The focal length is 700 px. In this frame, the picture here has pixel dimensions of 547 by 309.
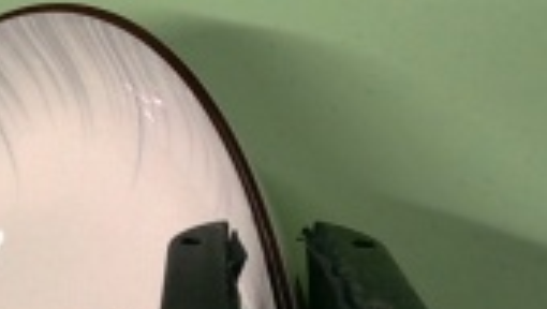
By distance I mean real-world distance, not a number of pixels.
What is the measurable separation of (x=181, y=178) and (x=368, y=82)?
1.54 inches

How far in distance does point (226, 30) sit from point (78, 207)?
0.053 metres

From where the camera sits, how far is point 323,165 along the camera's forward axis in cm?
13.5

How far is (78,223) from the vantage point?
0.159 m

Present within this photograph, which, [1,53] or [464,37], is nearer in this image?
[464,37]

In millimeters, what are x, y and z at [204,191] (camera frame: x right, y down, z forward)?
(-13, 7, 126)

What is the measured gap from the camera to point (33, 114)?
164 millimetres

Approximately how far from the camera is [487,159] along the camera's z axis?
0.385 feet

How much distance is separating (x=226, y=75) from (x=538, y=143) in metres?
0.068

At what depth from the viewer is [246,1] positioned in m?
0.159

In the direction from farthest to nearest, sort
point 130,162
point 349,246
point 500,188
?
point 130,162, point 500,188, point 349,246

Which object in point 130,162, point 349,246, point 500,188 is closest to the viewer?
point 349,246

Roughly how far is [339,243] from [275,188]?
1.79 inches

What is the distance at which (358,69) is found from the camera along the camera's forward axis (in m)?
0.137

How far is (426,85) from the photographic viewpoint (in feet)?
0.419

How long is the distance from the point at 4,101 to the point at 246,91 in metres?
0.061

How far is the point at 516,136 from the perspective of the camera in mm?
116

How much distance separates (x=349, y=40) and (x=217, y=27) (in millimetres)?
35

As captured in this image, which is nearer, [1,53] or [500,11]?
[500,11]

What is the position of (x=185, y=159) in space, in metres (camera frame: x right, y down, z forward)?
(-0.017, 0.001, 0.130)

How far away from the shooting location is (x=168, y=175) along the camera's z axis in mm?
134

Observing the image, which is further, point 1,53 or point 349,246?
point 1,53

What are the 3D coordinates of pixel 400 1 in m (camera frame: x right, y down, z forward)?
(0.023, -0.028, 0.136)
